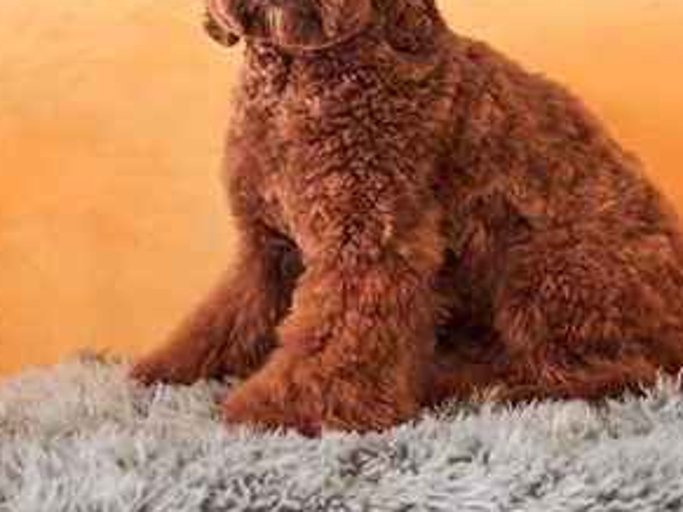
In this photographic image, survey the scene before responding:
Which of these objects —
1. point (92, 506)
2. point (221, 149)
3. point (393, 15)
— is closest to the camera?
point (92, 506)

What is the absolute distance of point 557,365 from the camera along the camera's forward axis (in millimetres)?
1810

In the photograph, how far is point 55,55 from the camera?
215 cm

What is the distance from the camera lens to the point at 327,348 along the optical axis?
1.70 metres

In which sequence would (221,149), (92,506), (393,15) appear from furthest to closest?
(221,149), (393,15), (92,506)

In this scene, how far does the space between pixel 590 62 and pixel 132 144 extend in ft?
2.24

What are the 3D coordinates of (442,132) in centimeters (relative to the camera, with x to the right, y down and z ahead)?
(12, -15, 179)

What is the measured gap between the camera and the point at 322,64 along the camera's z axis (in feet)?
5.77

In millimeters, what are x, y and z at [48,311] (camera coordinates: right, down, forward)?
(-428, 80, 2134)

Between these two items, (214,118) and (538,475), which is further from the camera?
(214,118)

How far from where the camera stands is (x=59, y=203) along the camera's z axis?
213 centimetres

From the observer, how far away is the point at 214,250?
84.5 inches

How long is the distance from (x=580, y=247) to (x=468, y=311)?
191 mm

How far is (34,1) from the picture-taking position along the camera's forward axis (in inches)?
85.4

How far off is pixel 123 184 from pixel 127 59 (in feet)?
0.61

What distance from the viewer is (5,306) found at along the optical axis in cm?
213

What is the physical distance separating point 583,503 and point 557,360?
45 centimetres

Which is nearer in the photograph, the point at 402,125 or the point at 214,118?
the point at 402,125

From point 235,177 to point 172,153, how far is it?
320mm

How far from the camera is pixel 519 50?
7.06 ft

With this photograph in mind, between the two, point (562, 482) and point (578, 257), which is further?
point (578, 257)

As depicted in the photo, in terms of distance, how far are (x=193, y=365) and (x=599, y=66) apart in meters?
0.74

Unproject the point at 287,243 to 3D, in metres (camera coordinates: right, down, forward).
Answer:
(-0.07, -0.02, 1.91)
